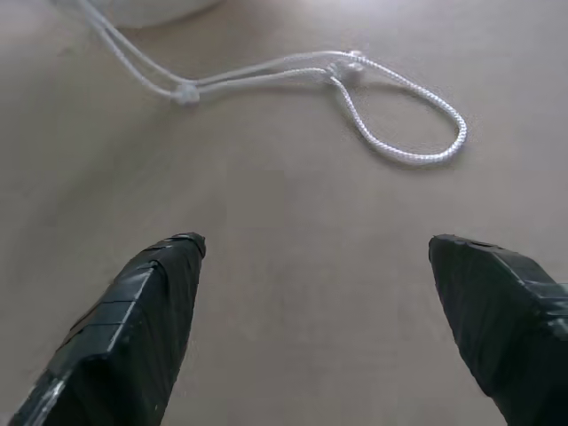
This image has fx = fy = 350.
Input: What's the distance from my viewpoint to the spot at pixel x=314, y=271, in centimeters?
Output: That's 13.2 centimeters.
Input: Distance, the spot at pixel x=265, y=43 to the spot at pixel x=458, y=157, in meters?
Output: It comes to 0.128 meters.
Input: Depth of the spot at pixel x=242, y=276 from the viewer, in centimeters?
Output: Estimated at 13.2 centimeters.
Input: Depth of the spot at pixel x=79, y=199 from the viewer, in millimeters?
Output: About 162 millimeters.
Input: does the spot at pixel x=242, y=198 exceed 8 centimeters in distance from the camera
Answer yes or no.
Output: yes
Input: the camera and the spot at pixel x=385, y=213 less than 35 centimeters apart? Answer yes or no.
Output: yes
